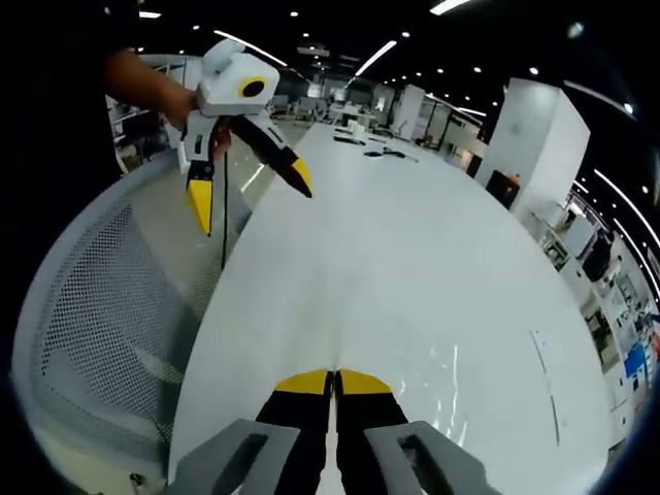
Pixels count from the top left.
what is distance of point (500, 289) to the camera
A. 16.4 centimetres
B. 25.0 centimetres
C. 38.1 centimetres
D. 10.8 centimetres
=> C.
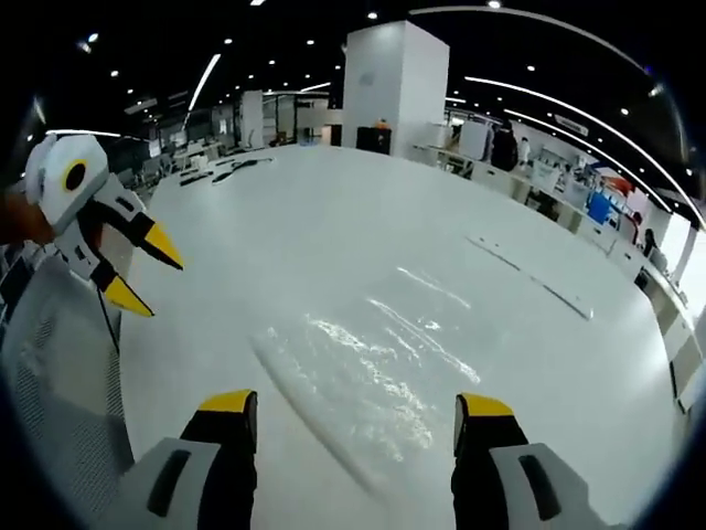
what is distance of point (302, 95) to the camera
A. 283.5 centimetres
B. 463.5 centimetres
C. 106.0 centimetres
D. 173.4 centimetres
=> B.
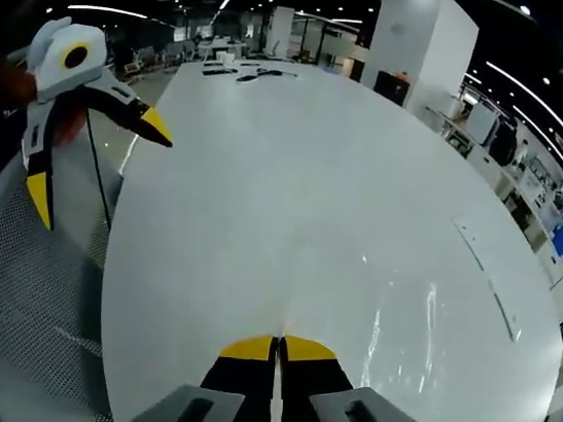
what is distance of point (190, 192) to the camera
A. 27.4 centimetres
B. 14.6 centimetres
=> A.
